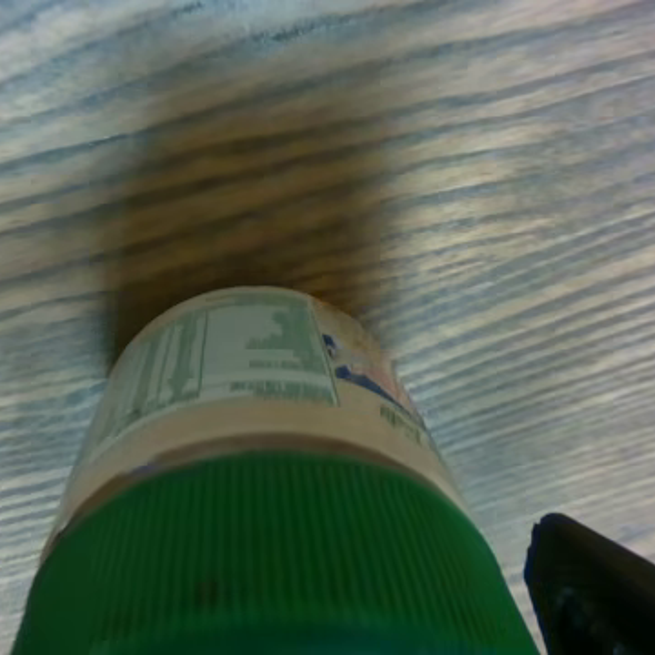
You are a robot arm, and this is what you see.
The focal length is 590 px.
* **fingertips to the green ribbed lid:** 3.4 centimeters
